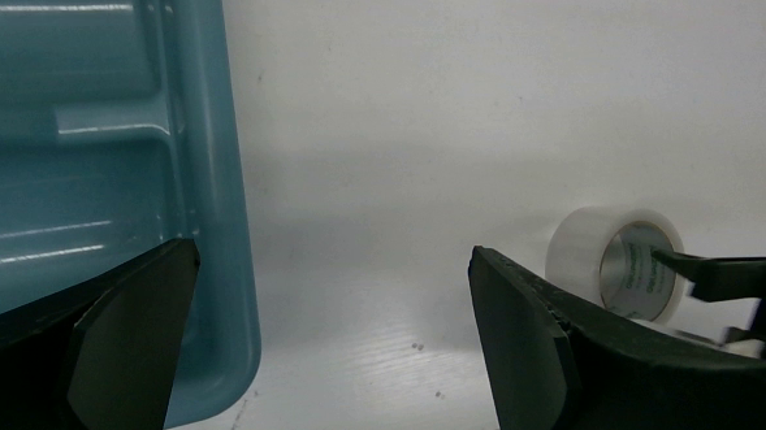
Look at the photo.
Question: How far would my fingertips travel in a straight line to get to the blue tray at (85, 134)? Tell me briefly.
Answer: Close to 15.1 cm.

